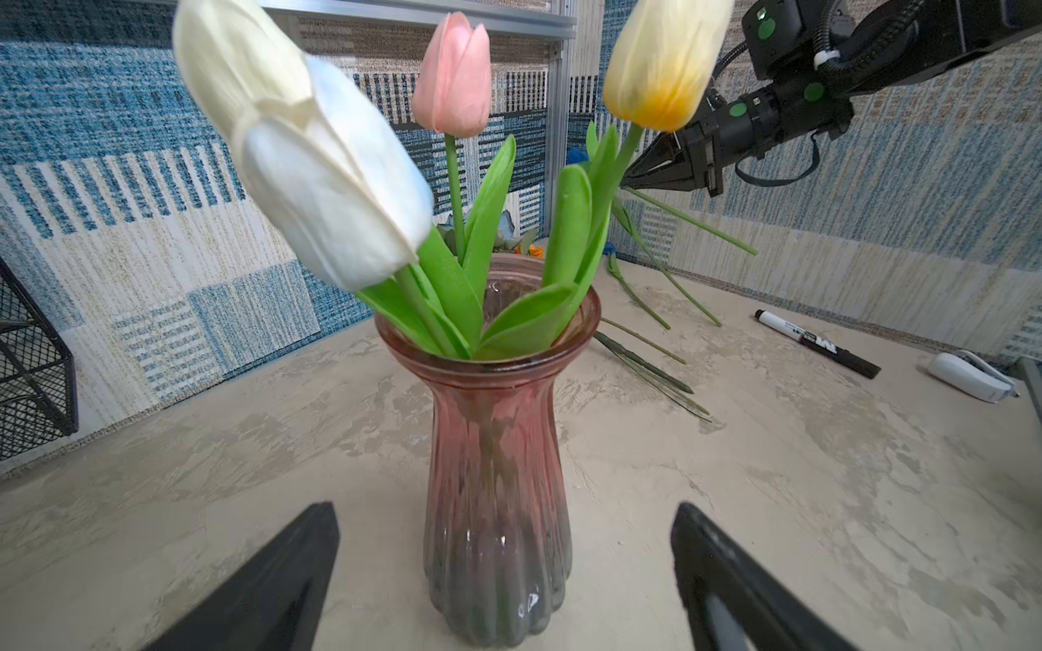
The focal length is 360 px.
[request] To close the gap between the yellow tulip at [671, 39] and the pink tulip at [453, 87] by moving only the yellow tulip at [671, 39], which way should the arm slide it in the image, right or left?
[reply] left
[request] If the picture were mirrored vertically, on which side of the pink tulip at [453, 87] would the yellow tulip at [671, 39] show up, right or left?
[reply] right
